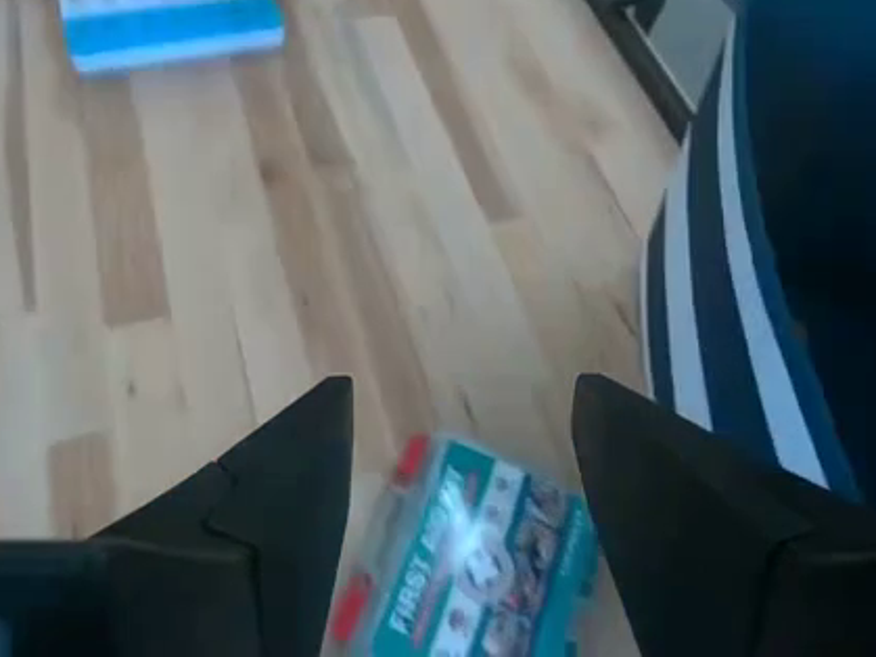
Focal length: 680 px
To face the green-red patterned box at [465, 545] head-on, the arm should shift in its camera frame down.
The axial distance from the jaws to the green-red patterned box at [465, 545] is 8.7 in.
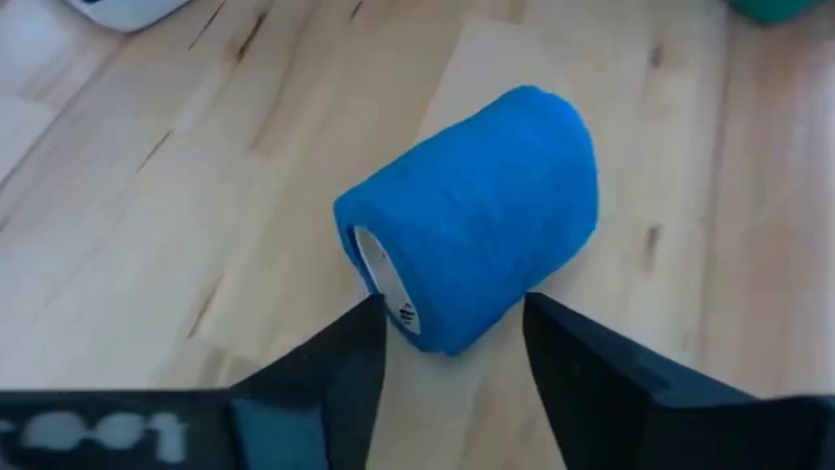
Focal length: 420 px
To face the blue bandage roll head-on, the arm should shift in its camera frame up.
